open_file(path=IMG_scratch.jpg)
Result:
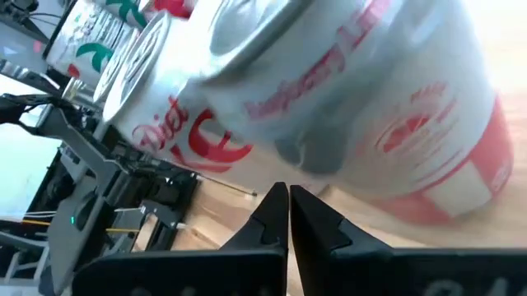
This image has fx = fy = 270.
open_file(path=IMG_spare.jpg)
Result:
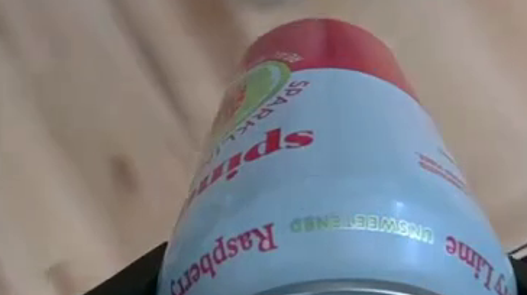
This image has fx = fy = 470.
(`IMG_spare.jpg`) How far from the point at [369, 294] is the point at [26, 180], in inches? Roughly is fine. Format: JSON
{"answer_in": 17}
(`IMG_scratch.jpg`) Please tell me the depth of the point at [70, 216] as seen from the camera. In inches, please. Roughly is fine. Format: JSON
{"answer_in": 40}
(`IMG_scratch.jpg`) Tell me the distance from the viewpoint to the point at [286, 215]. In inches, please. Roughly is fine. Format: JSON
{"answer_in": 3}
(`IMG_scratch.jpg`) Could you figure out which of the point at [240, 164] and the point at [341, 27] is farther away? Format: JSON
{"answer": "point at [240, 164]"}
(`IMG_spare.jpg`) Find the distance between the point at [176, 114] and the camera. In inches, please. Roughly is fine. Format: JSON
{"answer_in": 16}
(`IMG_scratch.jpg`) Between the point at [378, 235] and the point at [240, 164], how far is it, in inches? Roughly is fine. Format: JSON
{"answer_in": 9}
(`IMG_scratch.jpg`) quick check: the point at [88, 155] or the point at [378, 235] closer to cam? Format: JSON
{"answer": "point at [378, 235]"}
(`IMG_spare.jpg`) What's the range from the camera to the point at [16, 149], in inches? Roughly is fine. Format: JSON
{"answer_in": 17}
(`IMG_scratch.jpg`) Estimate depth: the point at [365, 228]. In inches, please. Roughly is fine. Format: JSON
{"answer_in": 12}
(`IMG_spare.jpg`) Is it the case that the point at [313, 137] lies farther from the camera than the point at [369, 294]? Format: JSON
{"answer": true}
